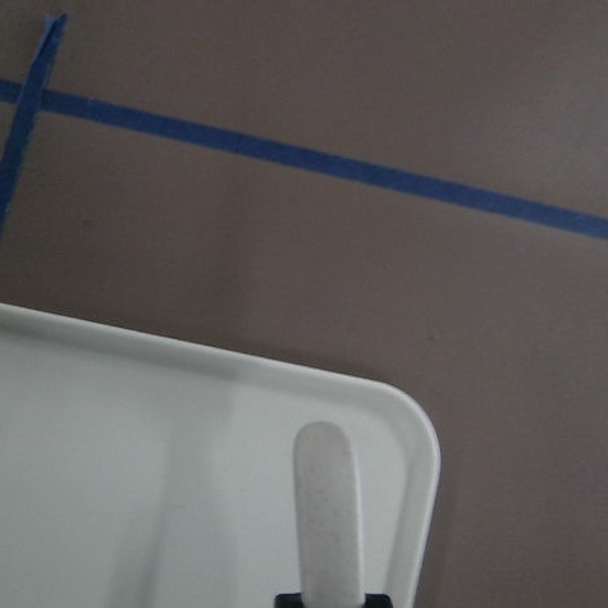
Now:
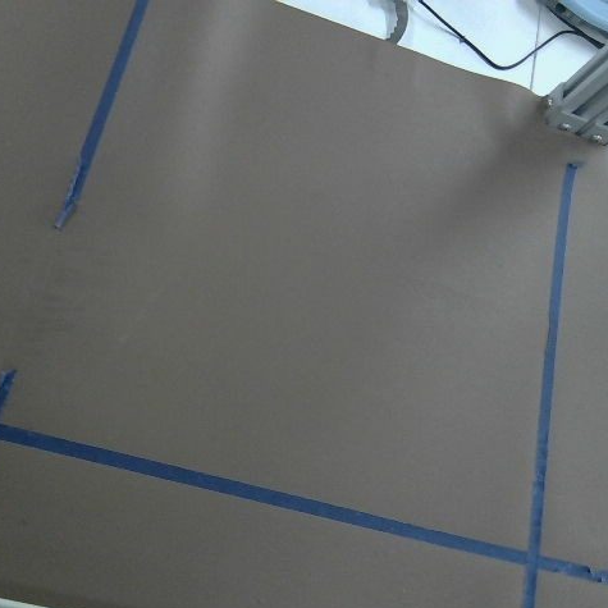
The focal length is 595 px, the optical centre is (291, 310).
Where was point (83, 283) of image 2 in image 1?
out of view
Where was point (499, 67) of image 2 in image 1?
out of view
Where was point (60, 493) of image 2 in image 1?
[137, 185]
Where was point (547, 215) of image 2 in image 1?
out of view
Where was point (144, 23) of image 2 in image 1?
out of view
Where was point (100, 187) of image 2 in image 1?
out of view
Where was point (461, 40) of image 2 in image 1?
out of view
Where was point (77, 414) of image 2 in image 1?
[153, 77]
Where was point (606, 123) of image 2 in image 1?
out of view
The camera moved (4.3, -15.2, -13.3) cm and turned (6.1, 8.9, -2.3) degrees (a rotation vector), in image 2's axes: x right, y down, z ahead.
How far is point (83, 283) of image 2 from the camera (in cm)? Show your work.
Same point in image 1: out of view, so can't triangulate
Estimated depth ≈ 42.7 cm
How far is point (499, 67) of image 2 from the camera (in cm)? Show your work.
Same point in image 1: out of view, so can't triangulate
Estimated depth ≈ 67.3 cm
